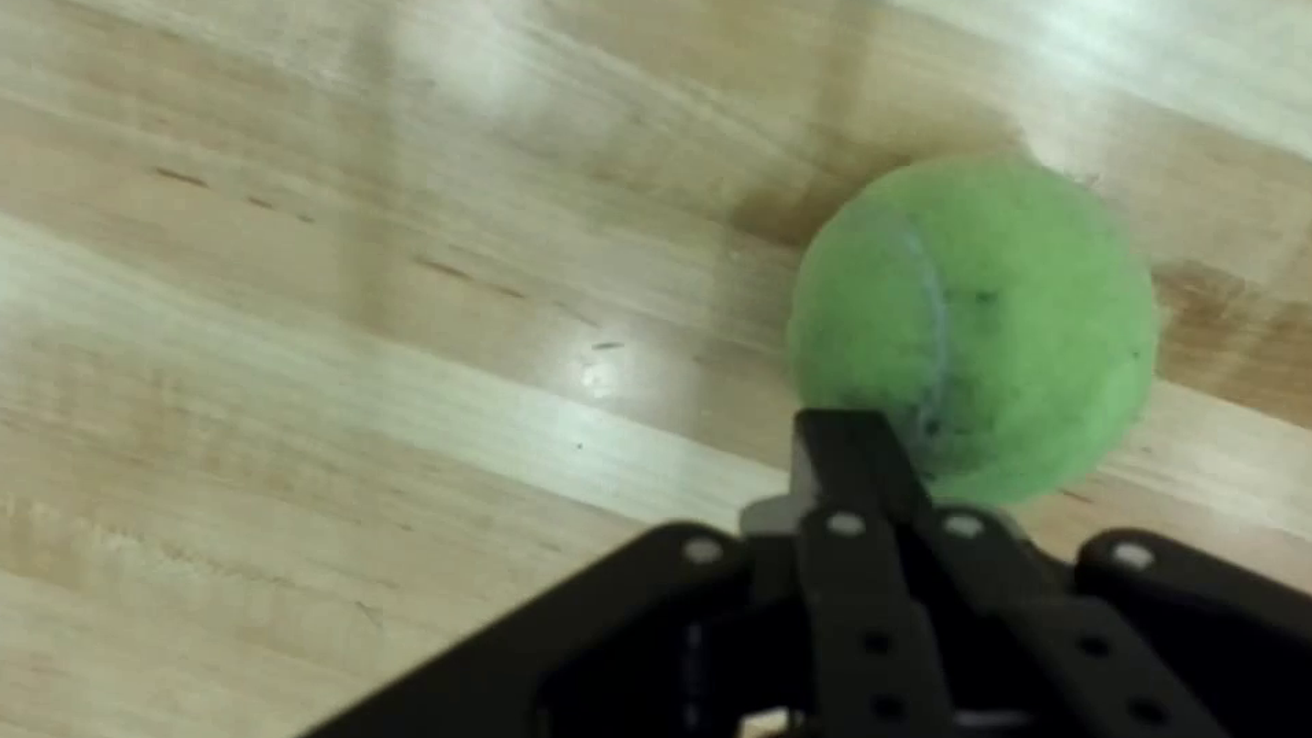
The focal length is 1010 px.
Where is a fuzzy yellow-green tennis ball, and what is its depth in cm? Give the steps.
Position in the image: (997, 306)
Edges: (830, 220), (1133, 426)
Apparent span = √((1133 − 830)² + (426 − 220)²) = 366 px
Physical span ≈ 6.1 cm
Distance = focal length × physical span / apparent span = 1010 × 6.1 / 366 = 16.8 cm
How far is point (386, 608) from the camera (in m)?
0.268
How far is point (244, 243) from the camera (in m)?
0.225
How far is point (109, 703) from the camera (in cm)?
28.8
